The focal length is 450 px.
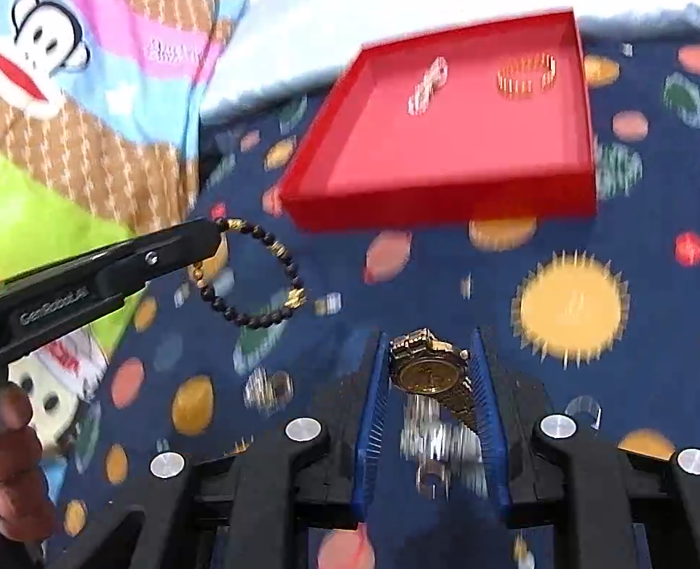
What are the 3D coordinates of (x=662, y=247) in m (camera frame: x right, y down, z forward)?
(0.194, -0.019, 0.232)

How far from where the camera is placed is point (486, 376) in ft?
0.309

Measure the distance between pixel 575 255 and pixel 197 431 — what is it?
30.3 cm

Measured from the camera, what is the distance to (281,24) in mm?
662

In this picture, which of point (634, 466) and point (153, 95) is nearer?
point (634, 466)

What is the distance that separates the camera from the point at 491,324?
26.5cm

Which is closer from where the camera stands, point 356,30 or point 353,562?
point 353,562

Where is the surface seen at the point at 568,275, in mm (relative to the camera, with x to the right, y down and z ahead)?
(134, -4, 256)

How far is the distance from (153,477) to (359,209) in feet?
0.932

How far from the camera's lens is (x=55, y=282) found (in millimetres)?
112

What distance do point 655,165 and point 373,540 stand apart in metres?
0.314

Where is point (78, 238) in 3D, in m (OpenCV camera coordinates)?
(-0.347, -0.046, 0.495)

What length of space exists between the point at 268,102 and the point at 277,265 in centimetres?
29.3

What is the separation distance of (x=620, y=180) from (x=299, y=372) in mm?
267

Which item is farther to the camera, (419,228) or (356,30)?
(356,30)

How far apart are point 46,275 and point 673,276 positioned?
30.1 cm

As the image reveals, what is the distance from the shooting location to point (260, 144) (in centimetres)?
53.7

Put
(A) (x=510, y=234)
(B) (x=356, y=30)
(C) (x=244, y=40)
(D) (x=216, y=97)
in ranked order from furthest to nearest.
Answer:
(C) (x=244, y=40) > (D) (x=216, y=97) > (B) (x=356, y=30) > (A) (x=510, y=234)

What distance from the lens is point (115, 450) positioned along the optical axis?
1.169ft

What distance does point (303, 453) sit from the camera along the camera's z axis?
77 millimetres

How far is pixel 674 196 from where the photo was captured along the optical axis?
9.59 inches

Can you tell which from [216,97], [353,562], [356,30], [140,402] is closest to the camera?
[353,562]

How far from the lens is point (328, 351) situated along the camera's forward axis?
0.313 metres
